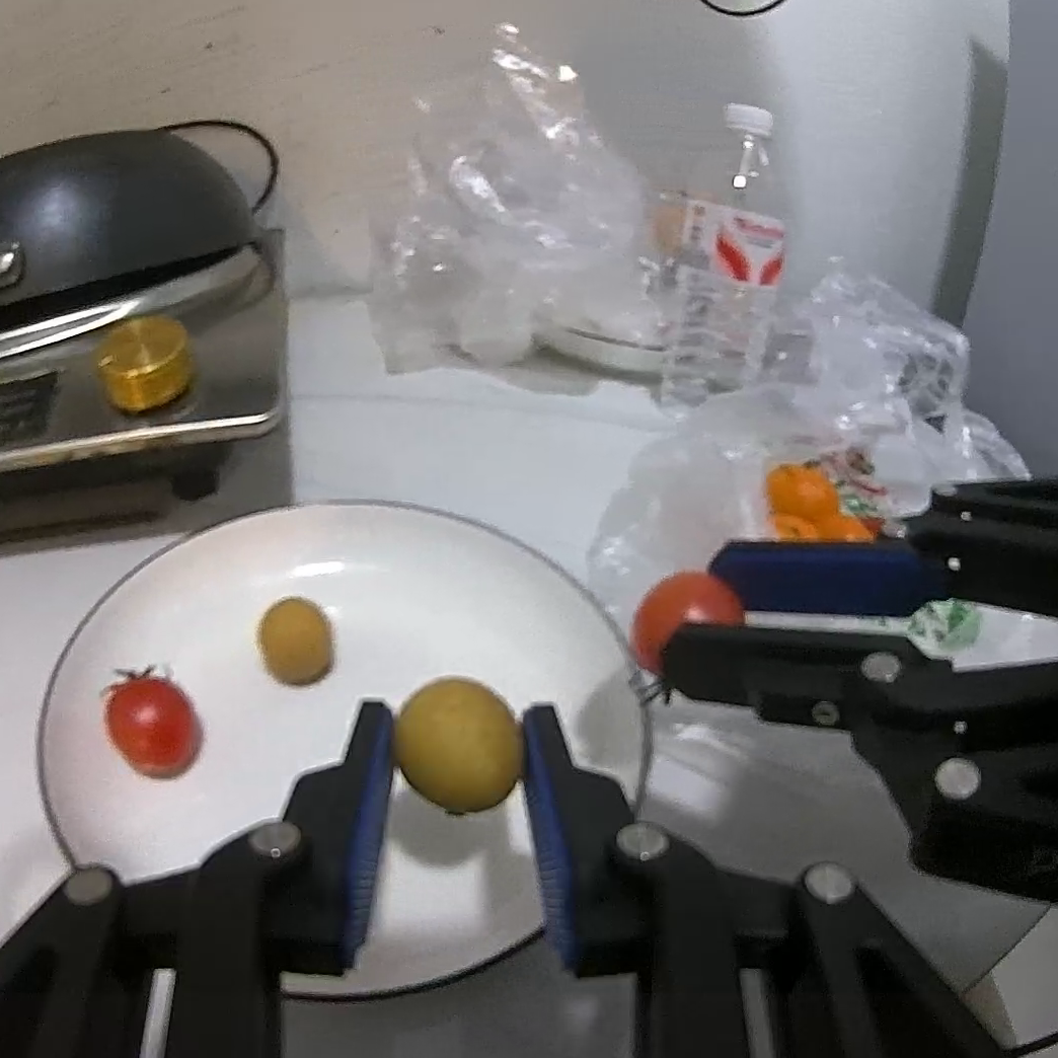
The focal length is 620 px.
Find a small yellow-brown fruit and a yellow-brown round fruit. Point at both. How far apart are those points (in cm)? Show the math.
Small yellow-brown fruit: at (294, 640), depth ≈ 18.6 cm
Yellow-brown round fruit: at (459, 744), depth ≈ 10.6 cm
Difference in the image plane ≈ 5.1 cm
Depth difference = 18.6 - 10.6 = 8.0 cm
Straight-line distance = √(difference in the image plane² + depth difference²) = √(5.1² + 8.0²) = 9.5 cm
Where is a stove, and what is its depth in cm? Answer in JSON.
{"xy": [54, 412], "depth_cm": 21.6}
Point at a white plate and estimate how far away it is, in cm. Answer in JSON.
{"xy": [565, 590], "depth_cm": 20.8}
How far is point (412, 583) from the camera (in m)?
0.23
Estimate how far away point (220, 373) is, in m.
0.24
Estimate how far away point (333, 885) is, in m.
0.07
